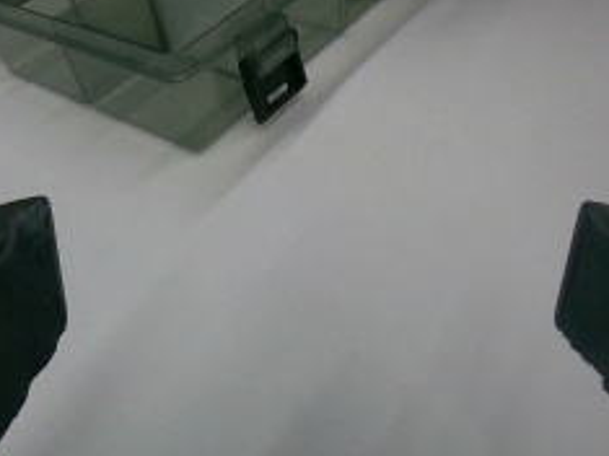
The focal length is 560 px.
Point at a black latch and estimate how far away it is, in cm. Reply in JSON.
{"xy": [270, 60], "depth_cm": 19.8}
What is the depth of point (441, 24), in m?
0.246
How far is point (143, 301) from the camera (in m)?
0.165
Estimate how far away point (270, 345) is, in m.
0.150
